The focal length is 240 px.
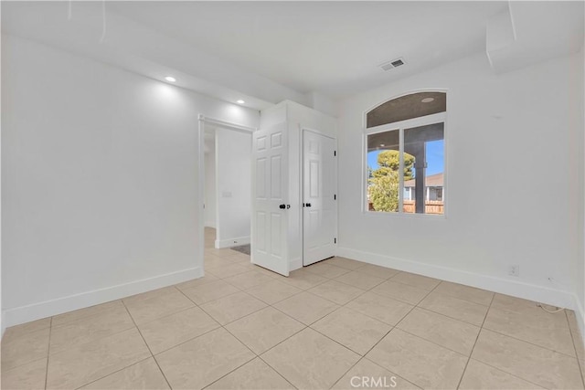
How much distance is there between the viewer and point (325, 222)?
421cm

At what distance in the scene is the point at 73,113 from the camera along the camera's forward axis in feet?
8.01

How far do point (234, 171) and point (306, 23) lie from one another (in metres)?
3.64

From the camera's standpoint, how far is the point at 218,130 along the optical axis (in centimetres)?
519

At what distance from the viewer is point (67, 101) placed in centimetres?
241

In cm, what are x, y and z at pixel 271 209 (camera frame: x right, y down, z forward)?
(-33, 22, 366)

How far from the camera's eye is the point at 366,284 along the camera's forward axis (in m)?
3.07

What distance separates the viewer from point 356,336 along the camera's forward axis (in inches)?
77.1

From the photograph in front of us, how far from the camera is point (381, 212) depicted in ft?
12.7

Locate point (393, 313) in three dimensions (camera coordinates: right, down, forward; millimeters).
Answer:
(980, 1153, 2322)

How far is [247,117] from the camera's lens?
3857 mm

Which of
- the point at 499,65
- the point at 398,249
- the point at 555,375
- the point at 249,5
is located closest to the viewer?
the point at 555,375

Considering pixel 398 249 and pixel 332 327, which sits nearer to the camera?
pixel 332 327

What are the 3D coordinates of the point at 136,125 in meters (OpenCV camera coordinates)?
(-1.83, -0.82, 2.81)

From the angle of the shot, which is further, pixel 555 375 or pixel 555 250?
pixel 555 250

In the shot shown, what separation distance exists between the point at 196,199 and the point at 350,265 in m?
2.57

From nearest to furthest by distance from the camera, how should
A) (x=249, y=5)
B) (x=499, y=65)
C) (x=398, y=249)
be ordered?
(x=249, y=5) < (x=499, y=65) < (x=398, y=249)

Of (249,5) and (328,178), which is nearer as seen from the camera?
(249,5)

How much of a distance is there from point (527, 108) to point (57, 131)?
4933 mm

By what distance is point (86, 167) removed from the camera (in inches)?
99.0

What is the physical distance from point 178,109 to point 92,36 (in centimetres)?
103

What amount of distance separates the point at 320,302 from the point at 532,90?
10.7 feet

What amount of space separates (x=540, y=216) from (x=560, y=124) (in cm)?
98
